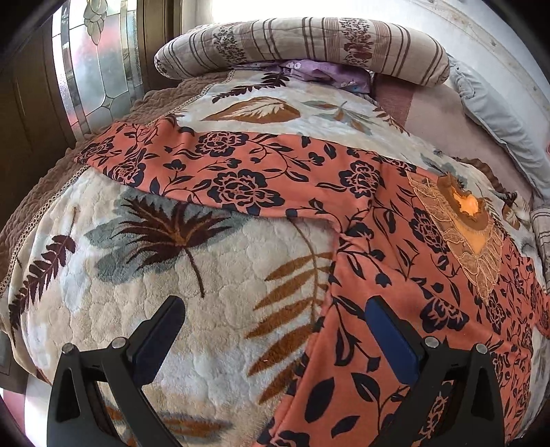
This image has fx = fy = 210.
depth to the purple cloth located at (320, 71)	35.9 centimeters
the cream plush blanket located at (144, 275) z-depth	14.4 centimeters
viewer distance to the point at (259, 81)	42.1 centimeters
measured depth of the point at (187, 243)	16.8 centimeters
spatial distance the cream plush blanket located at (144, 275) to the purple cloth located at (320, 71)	50.2 centimeters
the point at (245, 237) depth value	18.1 centimeters
